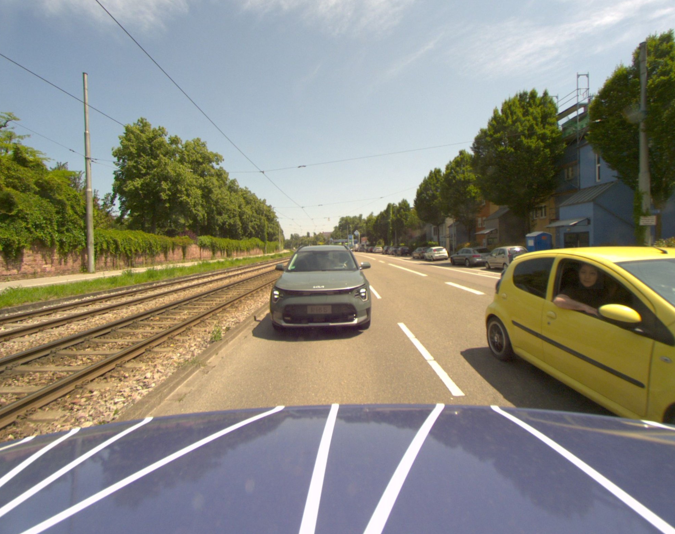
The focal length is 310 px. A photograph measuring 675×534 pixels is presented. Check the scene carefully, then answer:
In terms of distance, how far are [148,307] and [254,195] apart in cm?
6449

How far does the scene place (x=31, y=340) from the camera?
6.28 meters

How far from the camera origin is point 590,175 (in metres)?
20.6

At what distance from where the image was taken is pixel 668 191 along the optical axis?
14609 millimetres

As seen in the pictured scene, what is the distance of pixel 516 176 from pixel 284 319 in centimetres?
2436

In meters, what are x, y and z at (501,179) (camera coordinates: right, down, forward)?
(12.47, -6.69, 23.37)

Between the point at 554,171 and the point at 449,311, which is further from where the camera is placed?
the point at 554,171

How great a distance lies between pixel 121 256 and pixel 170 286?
10698 millimetres

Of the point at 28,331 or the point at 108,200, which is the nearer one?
the point at 28,331

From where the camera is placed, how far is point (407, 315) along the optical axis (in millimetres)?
7339

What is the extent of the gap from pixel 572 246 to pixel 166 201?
35.4 metres

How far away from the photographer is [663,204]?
1492 cm

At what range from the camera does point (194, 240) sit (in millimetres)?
33209

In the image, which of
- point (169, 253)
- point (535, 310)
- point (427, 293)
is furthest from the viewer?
point (169, 253)

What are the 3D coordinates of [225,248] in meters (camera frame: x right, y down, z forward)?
(-15.86, -2.66, 43.82)

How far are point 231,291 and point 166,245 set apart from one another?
18217 millimetres

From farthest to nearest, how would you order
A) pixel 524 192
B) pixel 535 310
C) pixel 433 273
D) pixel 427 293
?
pixel 524 192, pixel 433 273, pixel 427 293, pixel 535 310

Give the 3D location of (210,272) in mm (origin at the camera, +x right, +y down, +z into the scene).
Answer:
(-8334, 302, 20328)

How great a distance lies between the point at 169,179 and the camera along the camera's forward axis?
35.8m

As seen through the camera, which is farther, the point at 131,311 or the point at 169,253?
the point at 169,253

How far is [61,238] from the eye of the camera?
16374 mm

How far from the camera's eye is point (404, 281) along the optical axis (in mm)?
13820

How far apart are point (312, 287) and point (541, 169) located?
23.7 meters
